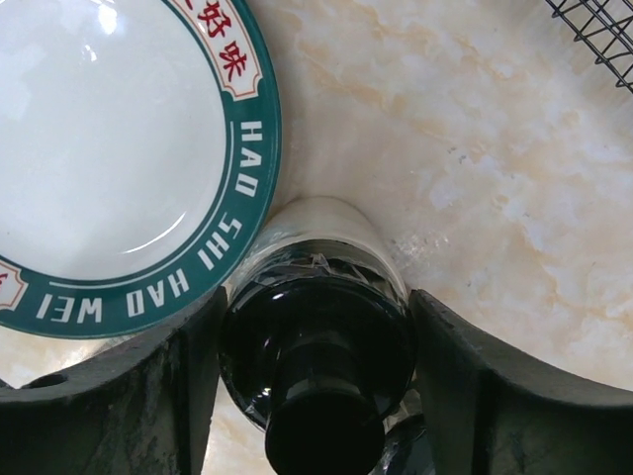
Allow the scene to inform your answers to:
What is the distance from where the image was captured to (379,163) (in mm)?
214

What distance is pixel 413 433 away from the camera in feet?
0.427

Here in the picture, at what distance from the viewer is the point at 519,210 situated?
0.220 meters

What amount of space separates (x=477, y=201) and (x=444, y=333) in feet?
0.431

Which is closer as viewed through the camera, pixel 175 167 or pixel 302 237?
pixel 302 237

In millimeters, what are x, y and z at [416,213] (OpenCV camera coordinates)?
(52, -13, 220)

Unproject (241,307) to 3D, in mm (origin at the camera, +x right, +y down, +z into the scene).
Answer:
(-20, 19, 116)

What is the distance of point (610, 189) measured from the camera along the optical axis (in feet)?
0.712

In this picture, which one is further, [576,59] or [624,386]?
[624,386]

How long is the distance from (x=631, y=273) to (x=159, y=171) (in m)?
0.255

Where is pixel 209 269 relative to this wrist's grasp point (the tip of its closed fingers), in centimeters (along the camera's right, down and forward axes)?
(-5.2, -0.6, 5.9)

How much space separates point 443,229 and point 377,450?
6.00 inches

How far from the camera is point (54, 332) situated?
21.1 cm

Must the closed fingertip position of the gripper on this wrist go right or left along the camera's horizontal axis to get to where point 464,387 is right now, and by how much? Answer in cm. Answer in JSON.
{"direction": "right", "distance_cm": 3.1}

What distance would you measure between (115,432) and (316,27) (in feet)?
0.614

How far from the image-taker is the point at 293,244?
13.4 centimetres

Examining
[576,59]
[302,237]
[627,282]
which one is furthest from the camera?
[627,282]

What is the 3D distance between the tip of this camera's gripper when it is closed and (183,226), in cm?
9.7

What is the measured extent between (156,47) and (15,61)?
0.066m

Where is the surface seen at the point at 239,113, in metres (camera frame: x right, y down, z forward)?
(-0.035, -0.057, 0.196)

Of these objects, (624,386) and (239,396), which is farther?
(624,386)

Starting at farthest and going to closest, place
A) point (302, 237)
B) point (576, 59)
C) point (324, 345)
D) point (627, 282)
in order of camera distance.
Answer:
1. point (627, 282)
2. point (576, 59)
3. point (302, 237)
4. point (324, 345)

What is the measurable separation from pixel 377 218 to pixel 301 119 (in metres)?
0.063

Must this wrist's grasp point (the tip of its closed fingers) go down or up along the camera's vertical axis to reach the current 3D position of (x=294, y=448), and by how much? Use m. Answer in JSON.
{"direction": "down", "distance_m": 0.022}

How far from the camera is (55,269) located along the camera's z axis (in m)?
0.218

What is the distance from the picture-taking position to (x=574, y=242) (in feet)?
0.734

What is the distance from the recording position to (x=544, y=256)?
225mm
